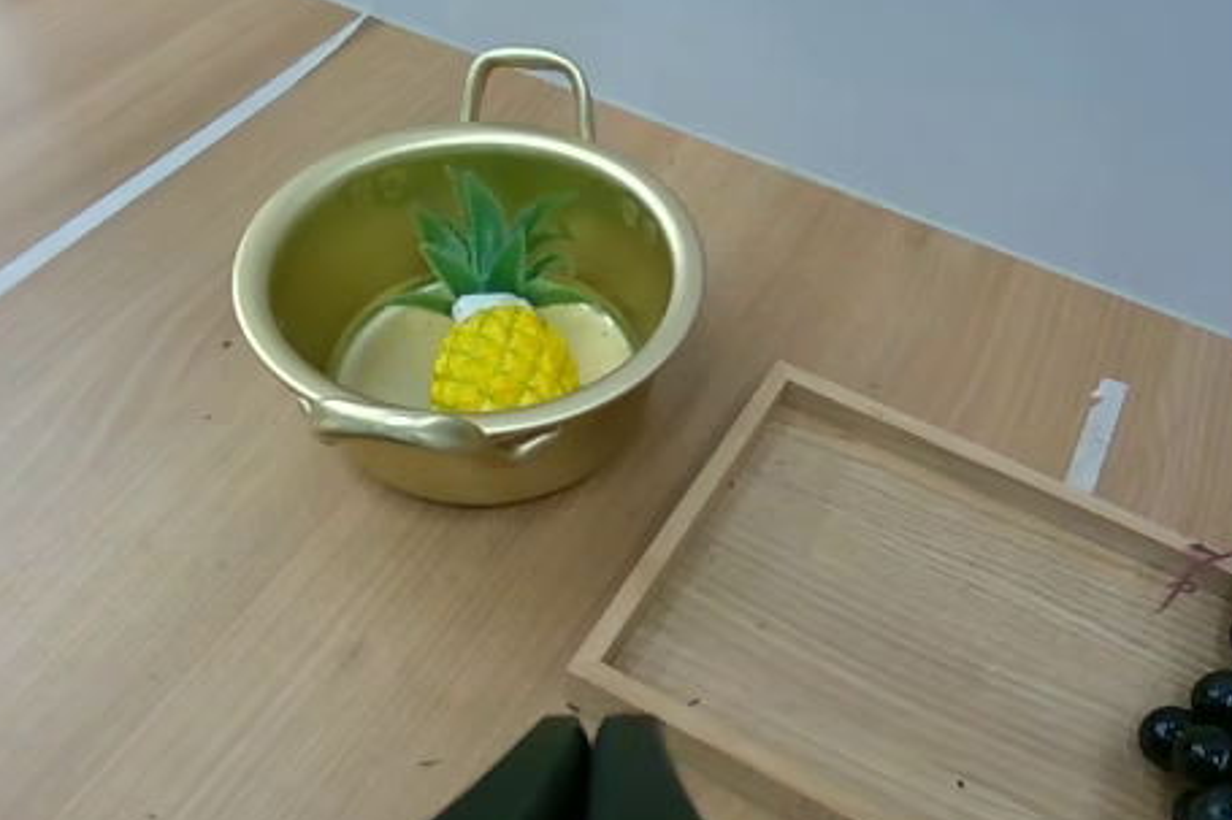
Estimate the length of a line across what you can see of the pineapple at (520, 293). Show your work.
Actual span: about 6.8 cm
Edge pixels: (421, 287), (583, 297)
Span in pixels = sqrt((583 - 421)^2 + (297 - 287)^2) = 162 px
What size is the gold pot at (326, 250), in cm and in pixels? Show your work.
Actual span: about 15.9 cm
Edge pixels: (367, 143), (604, 459)
Span in pixels = sqrt((604 - 367)^2 + (459 - 143)^2) = 395 px
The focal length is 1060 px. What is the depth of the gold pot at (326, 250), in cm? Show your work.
Depth = focal length * actual span / span in pixels = 1060 * 15.9 / 395 = 42.7 cm
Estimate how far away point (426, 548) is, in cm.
38.9
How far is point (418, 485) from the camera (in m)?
0.382
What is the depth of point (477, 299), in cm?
40.6
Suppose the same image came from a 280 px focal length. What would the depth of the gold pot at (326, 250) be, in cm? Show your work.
Depth = focal length * actual span / span in pixels = 280 * 15.9 / 395 = 11.3 cm
